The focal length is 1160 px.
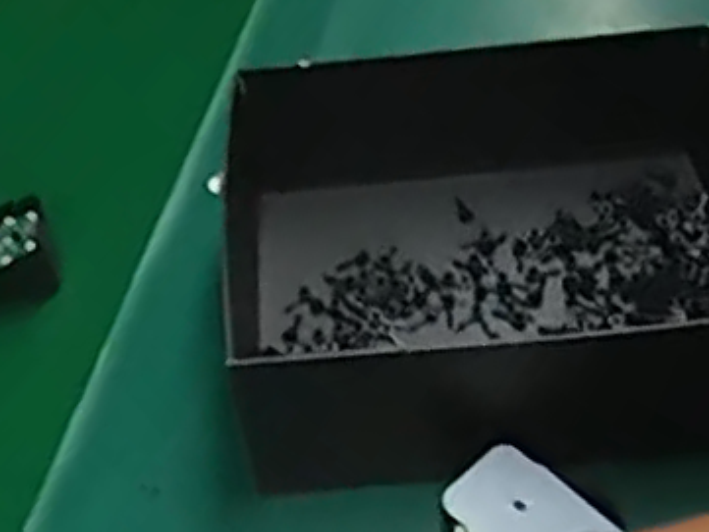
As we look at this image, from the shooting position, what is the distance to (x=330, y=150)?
58.3cm

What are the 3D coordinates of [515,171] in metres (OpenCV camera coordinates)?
(0.083, -0.049, 0.600)

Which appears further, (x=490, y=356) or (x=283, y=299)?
(x=283, y=299)

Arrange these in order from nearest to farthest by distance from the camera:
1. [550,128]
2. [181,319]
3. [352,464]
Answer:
1. [352,464]
2. [181,319]
3. [550,128]

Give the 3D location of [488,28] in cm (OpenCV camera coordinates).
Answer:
(9.2, -16.3, 78.3)

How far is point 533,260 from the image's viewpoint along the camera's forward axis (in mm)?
562

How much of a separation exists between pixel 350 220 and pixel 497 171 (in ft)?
0.274

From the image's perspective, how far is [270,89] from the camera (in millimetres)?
557

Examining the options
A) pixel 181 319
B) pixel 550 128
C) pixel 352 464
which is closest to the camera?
pixel 352 464

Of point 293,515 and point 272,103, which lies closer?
point 293,515

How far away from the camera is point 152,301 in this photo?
548mm

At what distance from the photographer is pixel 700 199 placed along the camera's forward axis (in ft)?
1.896

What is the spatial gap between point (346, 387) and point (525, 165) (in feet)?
0.639

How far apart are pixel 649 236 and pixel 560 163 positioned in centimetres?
6.1

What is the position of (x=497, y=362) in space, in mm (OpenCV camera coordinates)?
(53, 35, 436)

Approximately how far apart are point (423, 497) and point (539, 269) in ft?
0.459

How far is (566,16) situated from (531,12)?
0.025m

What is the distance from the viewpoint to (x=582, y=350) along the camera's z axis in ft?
1.419

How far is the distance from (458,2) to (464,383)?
16.16 inches

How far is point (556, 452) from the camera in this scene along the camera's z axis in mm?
454

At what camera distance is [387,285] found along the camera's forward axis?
0.553 metres

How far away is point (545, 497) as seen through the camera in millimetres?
442

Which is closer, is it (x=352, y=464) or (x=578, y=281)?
(x=352, y=464)
